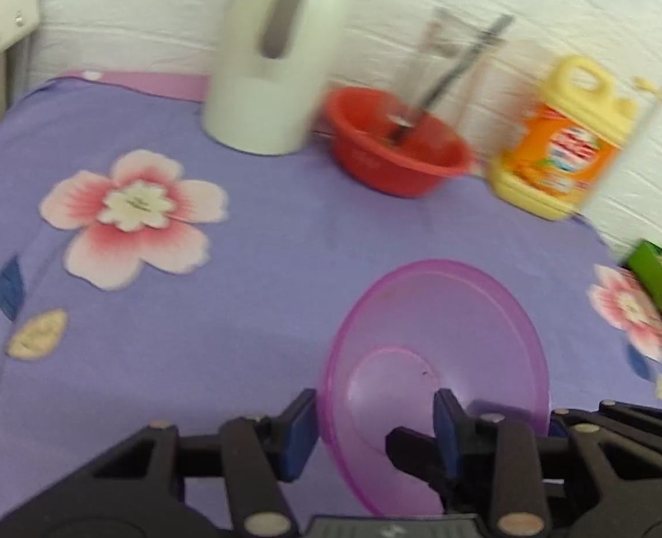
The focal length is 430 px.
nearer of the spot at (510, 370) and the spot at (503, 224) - the spot at (510, 370)
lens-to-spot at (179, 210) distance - 14 inches
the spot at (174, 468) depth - 3 inches
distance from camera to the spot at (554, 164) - 20 inches
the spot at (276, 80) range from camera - 15 inches
